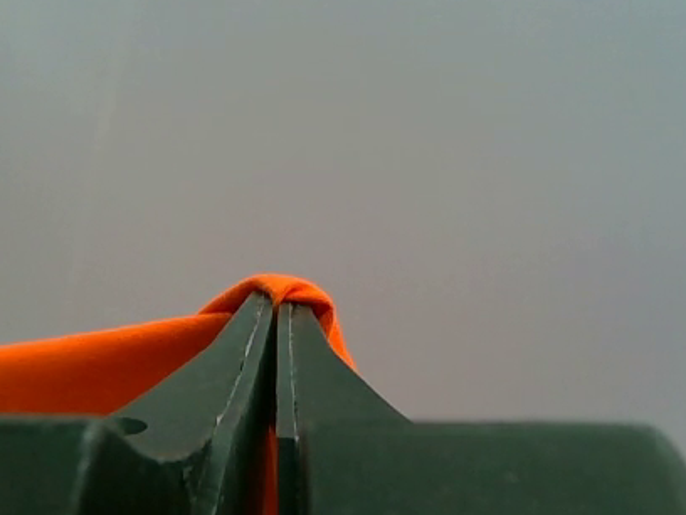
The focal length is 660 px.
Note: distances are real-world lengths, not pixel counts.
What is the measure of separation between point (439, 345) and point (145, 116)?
0.424 m

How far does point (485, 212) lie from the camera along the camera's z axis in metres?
0.642

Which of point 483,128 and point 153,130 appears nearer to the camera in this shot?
point 483,128

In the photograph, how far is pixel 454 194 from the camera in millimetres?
650

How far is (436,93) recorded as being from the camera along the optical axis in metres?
0.649

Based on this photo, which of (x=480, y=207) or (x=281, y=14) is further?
(x=281, y=14)

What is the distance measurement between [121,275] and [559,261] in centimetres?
49.3

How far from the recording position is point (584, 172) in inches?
24.02

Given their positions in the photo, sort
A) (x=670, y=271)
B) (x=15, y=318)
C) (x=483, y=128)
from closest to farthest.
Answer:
(x=670, y=271) < (x=483, y=128) < (x=15, y=318)

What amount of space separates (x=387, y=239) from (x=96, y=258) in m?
0.368

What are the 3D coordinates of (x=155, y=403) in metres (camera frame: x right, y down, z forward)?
(-0.024, 0.018, 0.083)

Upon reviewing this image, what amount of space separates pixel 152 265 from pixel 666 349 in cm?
54.3

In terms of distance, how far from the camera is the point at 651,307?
0.600 metres

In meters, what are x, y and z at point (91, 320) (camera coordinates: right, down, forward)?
(-0.311, 0.078, 0.801)

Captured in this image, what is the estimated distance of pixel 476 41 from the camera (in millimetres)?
633

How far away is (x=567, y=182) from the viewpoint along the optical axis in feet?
2.020

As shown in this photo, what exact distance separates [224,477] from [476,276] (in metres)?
0.609

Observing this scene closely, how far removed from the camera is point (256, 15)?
0.706m

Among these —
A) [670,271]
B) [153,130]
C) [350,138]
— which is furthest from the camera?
[153,130]

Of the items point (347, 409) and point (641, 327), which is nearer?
point (347, 409)

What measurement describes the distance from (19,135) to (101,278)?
222 mm

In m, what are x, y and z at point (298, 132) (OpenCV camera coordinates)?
(-0.048, -0.134, 0.699)

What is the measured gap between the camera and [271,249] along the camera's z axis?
2.351 feet
